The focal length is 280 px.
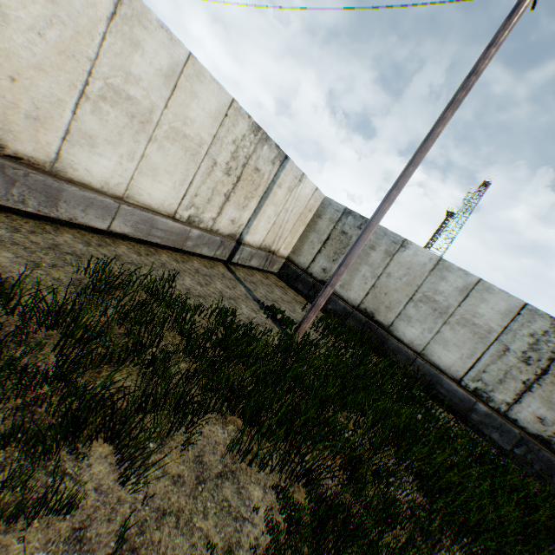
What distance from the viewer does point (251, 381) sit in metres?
3.55

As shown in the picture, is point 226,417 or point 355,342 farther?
point 355,342

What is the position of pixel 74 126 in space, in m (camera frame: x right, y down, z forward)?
(-3.18, -2.36, 4.34)

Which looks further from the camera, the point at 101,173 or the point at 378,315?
the point at 378,315

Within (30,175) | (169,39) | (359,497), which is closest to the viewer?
(359,497)

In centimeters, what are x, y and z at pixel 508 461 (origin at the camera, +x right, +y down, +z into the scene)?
(534, 426, 641)

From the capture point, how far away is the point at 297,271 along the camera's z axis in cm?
1117

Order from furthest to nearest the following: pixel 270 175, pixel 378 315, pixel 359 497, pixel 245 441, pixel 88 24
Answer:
pixel 378 315, pixel 270 175, pixel 88 24, pixel 359 497, pixel 245 441

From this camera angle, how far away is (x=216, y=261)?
8648 mm

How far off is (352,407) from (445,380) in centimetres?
515

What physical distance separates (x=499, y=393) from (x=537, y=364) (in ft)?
3.96

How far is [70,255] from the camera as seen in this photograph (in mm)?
4371

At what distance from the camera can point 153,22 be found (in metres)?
4.32

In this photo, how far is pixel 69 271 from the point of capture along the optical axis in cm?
398

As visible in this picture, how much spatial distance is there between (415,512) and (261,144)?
25.2 feet

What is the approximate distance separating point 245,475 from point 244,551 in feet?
1.95

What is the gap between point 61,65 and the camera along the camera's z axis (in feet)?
12.7

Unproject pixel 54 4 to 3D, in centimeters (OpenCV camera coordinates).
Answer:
(-284, -347, 353)

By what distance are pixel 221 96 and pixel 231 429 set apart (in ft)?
20.0

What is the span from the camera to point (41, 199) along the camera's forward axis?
14.9 ft

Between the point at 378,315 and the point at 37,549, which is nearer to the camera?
the point at 37,549

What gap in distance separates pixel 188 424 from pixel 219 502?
0.73 metres

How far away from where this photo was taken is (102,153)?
190 inches
